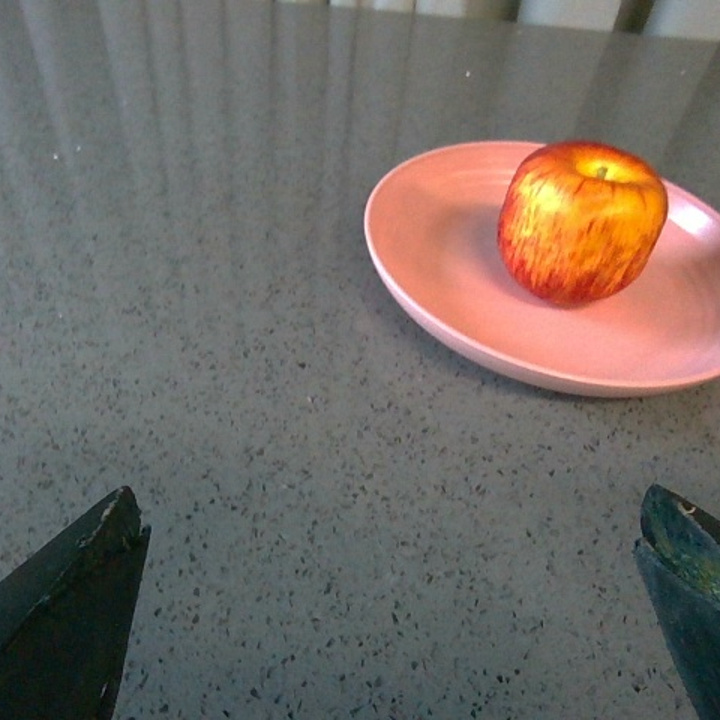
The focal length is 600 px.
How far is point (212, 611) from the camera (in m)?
0.189
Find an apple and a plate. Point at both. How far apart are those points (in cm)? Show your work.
Apple: at (584, 210), depth: about 24.7 cm
Plate: at (696, 314), depth: about 28.7 cm
Difference across the image: about 8.2 cm
Depth difference = 28.7 - 24.7 = 4.0 cm
Total distance = sqrt(difference across the image^2 + depth difference^2) = sqrt(8.2^2 + 4.0^2) = 9.1 cm
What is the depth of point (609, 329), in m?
0.283
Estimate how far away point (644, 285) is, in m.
0.304
